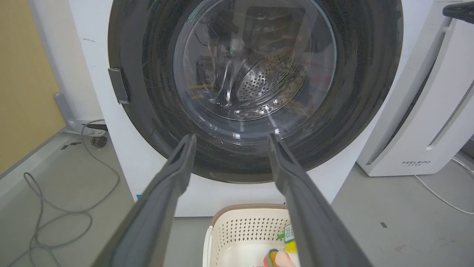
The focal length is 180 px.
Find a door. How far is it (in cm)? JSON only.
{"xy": [148, 111], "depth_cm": 34.5}
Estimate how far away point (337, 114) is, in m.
0.365
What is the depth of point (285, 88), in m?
0.416
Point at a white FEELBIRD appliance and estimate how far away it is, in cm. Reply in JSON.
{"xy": [426, 111], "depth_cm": 58.4}
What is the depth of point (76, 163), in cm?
78.6
